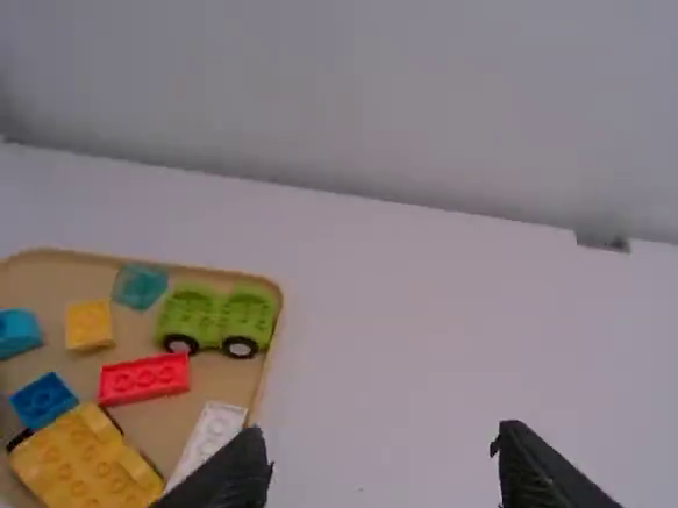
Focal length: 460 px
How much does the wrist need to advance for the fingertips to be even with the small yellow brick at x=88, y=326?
Approx. 244 mm
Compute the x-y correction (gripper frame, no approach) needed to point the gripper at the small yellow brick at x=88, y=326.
Left 239 mm, down 120 mm
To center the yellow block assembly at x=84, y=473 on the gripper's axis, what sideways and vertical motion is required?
Left 193 mm, down 165 mm
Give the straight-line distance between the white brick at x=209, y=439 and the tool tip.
Approx. 272 mm
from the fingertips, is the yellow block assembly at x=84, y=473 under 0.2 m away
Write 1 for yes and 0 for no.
0
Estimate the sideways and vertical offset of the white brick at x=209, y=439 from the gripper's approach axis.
Left 124 mm, down 171 mm
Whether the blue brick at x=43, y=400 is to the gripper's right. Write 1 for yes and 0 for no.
0
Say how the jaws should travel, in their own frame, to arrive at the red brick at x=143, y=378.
Left 188 mm, down 150 mm, forward 215 mm
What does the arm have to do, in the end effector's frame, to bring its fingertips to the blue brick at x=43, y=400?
Left 242 mm, down 143 mm, forward 181 mm
